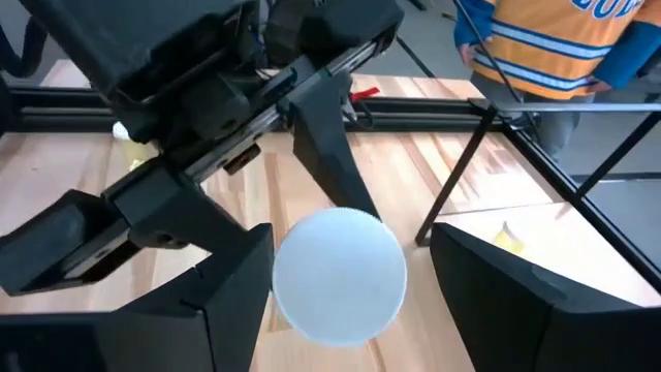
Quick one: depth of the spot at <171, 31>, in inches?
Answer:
4
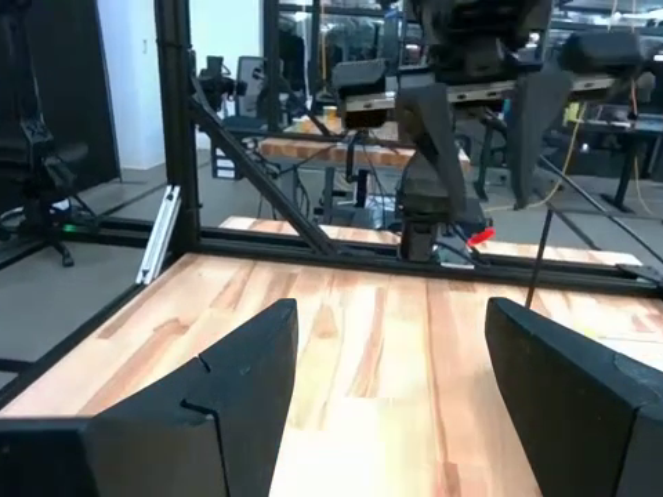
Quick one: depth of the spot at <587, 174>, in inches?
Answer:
159
